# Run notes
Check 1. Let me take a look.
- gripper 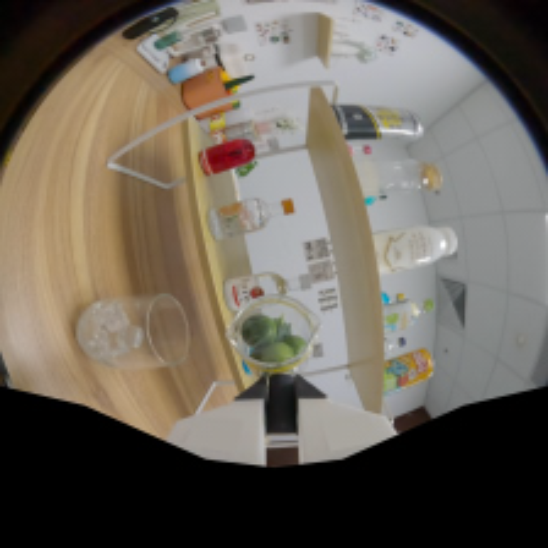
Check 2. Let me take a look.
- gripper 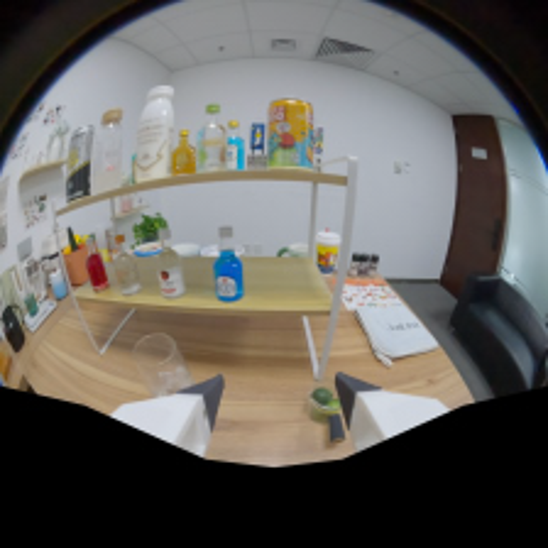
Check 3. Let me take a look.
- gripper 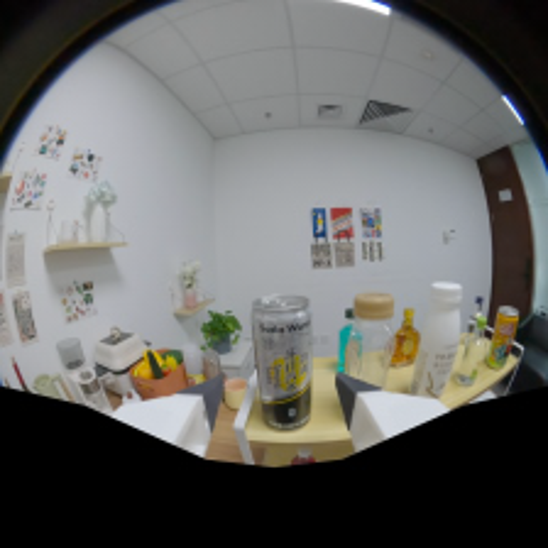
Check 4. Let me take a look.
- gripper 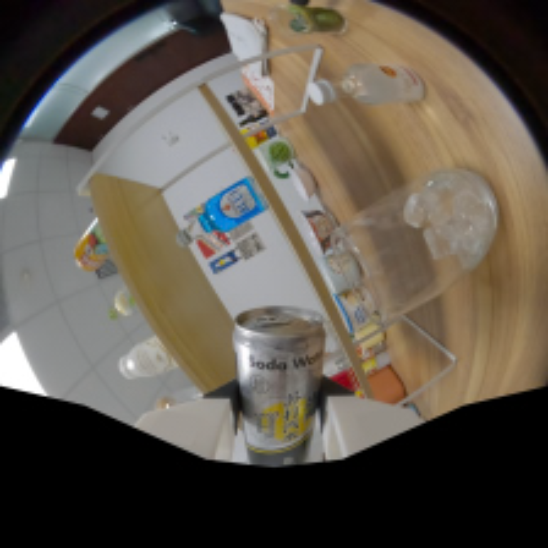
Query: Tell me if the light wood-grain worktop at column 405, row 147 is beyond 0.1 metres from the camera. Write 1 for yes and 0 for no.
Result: 1
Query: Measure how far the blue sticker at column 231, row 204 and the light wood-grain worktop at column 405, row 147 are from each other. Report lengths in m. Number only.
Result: 0.19
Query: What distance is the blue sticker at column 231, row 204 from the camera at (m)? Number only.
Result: 0.18
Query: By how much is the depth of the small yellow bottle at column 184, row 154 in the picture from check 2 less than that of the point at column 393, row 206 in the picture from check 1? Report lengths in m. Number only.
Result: 1.59
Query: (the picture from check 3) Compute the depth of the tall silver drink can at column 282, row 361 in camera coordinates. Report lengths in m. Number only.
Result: 0.17
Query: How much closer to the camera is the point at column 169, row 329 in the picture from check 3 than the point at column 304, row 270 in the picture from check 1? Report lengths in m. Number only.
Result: 0.82
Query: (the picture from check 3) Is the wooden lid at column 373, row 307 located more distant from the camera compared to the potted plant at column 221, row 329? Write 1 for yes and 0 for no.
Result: 0
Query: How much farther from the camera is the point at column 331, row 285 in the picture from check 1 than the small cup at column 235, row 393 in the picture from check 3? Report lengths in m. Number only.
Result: 1.42
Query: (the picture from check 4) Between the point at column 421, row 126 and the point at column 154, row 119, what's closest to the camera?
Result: point at column 421, row 126
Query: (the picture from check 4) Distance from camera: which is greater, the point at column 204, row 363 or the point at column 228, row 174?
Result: point at column 228, row 174
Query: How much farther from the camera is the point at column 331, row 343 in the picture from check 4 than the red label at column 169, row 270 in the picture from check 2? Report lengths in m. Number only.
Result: 1.44
